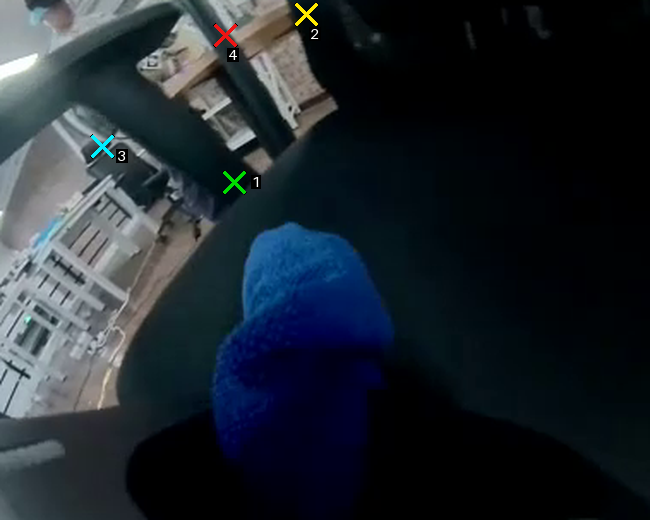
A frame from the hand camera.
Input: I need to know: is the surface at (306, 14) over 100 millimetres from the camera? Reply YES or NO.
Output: YES
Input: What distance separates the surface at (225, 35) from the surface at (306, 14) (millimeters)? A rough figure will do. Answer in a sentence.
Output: As the crow flies, the surface at (225, 35) to the surface at (306, 14) is 264 millimetres.
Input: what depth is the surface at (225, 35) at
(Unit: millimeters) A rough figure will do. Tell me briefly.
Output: The surface at (225, 35) is at a depth of 376 millimetres.
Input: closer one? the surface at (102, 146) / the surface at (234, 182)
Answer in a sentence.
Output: Between the surface at (102, 146) and the surface at (234, 182), the lens is nearest to the surface at (234, 182).
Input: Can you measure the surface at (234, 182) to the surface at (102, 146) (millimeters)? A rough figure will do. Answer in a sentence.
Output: As the crow flies, the surface at (234, 182) to the surface at (102, 146) is 2715 millimetres.
